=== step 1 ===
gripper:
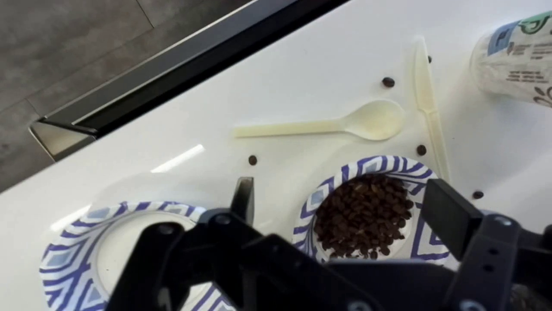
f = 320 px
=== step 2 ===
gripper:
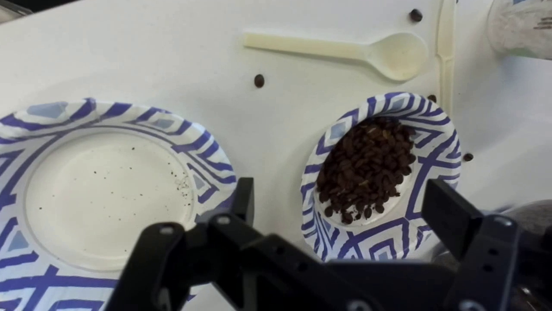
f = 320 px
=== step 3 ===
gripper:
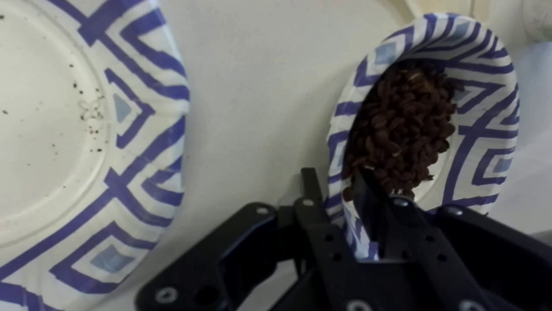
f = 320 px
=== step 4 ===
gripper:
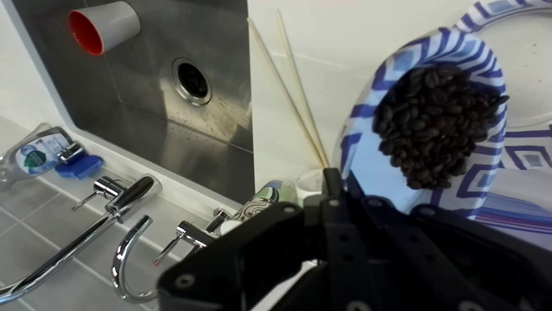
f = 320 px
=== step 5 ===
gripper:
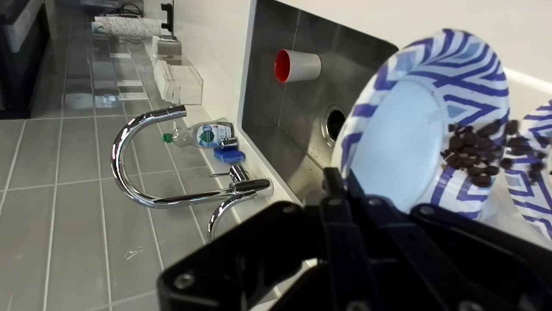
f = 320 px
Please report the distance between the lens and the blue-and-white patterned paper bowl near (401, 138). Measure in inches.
7.9 inches

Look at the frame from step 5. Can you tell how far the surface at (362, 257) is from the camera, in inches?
3.5 inches

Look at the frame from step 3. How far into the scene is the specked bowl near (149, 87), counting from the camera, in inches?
4.2 inches

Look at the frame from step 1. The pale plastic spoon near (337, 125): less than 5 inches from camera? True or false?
False

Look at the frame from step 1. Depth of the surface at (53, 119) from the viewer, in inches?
11.3 inches

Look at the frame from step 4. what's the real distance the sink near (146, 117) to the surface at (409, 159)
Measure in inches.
33.2 inches

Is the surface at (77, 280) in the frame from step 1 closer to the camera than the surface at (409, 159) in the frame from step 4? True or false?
False

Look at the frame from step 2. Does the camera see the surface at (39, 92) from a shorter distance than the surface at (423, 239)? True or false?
True

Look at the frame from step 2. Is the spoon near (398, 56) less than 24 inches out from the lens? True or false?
True

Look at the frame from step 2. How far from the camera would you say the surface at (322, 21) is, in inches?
8.7 inches

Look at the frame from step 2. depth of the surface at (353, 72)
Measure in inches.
9.5 inches

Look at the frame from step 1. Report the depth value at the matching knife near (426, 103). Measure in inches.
11.1 inches

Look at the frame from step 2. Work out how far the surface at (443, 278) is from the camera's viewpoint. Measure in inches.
3.5 inches

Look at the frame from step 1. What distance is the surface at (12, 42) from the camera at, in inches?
37.0 inches

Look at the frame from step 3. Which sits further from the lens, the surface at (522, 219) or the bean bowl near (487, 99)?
The surface at (522, 219)

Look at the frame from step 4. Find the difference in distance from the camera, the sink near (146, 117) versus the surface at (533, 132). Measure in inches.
24.2 inches

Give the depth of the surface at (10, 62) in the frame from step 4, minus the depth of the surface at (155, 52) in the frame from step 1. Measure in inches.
-10.3 inches

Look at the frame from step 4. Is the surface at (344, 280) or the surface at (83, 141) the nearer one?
The surface at (344, 280)

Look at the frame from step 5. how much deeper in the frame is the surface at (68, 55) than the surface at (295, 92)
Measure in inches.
22.6 inches

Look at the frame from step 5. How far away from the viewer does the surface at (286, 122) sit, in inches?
43.7 inches

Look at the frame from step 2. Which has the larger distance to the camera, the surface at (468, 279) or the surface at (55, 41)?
The surface at (55, 41)

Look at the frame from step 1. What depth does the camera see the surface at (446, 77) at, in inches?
11.0 inches

